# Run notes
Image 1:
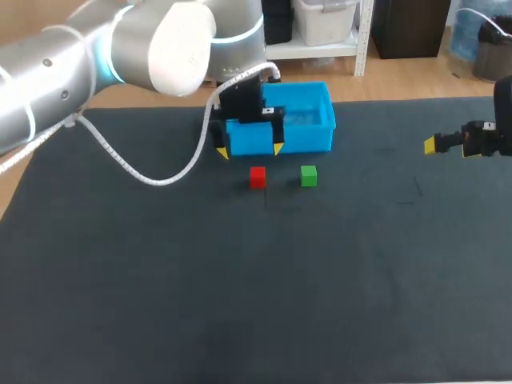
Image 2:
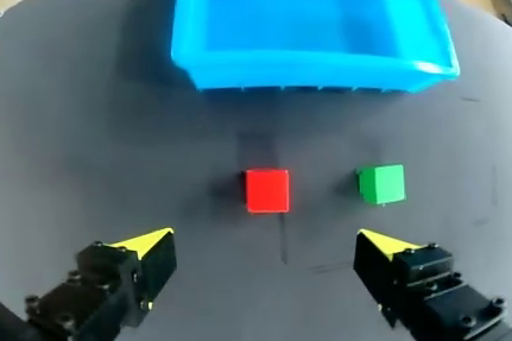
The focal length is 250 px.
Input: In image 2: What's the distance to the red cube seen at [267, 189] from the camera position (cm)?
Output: 18 cm
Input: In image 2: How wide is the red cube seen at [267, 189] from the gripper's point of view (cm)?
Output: 3 cm
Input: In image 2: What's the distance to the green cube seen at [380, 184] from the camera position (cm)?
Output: 18 cm
